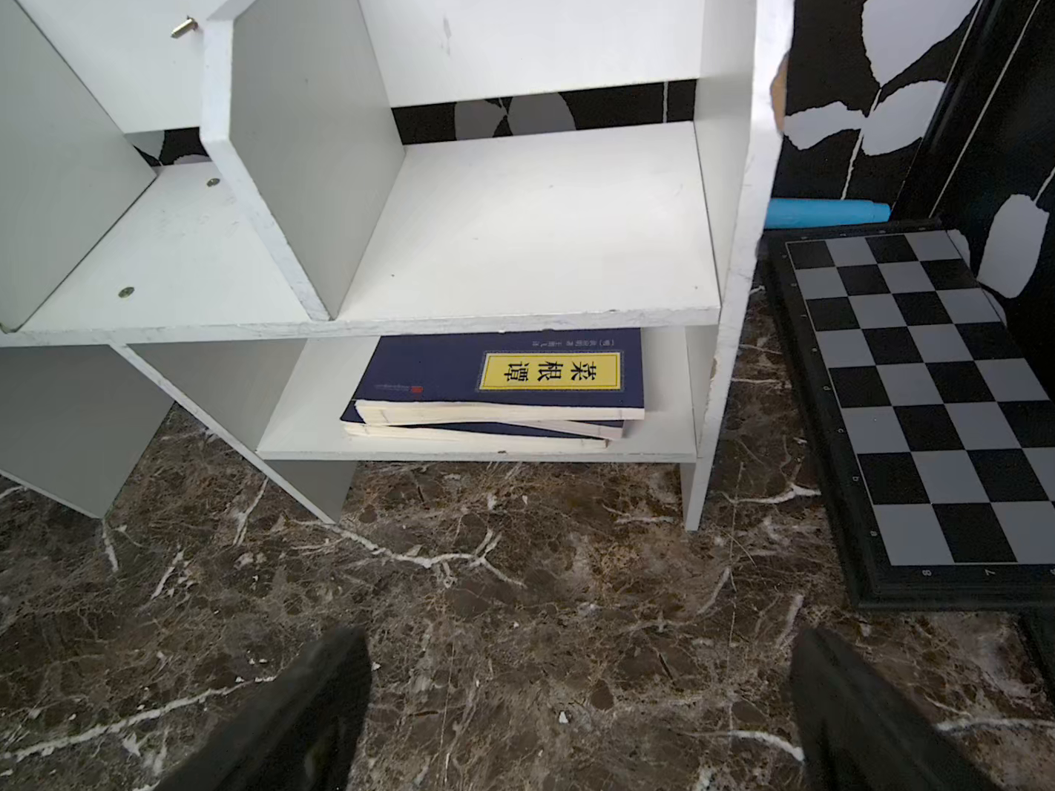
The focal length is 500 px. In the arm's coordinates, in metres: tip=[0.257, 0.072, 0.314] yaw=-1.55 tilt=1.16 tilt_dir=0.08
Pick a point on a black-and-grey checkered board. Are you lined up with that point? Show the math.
Black-and-grey checkered board: at (947, 399)
Spot straight below the gripper: (636, 762)
Error right in the picture ≈ 0.270 m
Error up in the picture ≈ 0.222 m
Picture right, in the arm's axes = (cos(yaw), sin(yaw)) = (cos(-1.55), sin(-1.55)) = (0.021, -1.000)
Picture up, in the arm's axes = (-sin(yaw), cos(yaw)) = (1.000, 0.021)
Move = error right * picture right + error up * picture up = 0.270 * (0.021, -1.000) + 0.222 * (1.000, 0.021) = (0.228, -0.265) m
New position = tip + move = (0.257, 0.072) + (0.228, -0.265) = (0.485, -0.193) m
Distance to move = sqrt(0.228^2 + (-0.265)^2) = 0.350 m
Lined up (within 0.02 m)? 0.350 >= 0.02, so no
